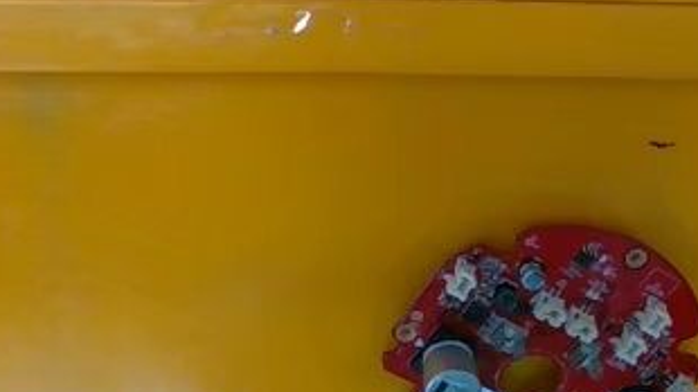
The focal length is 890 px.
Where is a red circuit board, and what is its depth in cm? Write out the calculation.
Pixel: (500, 321)
Edges: (388, 351), (680, 344)
Apparent size = √((680 − 388)² + (351 − 344)²) = 292 px
Real size ≈ 8.7 cm
Depth = focal length × real size ÷ apparent size = 890 × 8.7 ÷ 292 = 26.5 cm
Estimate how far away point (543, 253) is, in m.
0.250
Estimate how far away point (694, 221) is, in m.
0.264
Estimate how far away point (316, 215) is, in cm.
25.6
